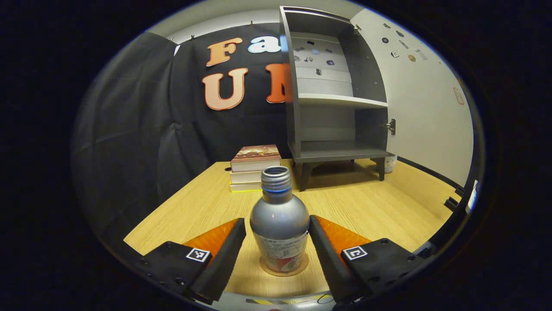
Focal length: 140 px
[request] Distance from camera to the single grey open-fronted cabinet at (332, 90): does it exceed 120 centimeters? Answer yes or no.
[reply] No
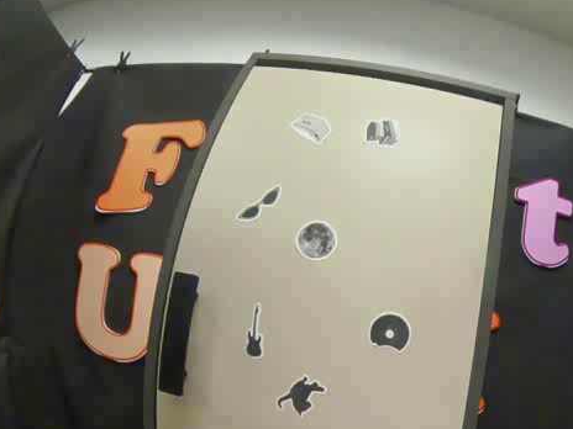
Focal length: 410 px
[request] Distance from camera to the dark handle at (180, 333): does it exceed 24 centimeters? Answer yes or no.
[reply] Yes
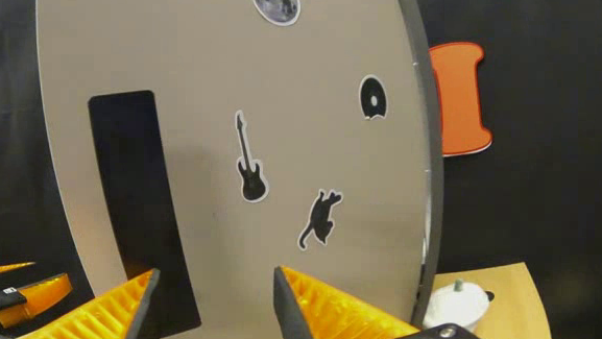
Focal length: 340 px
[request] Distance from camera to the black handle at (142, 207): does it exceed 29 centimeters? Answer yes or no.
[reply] No
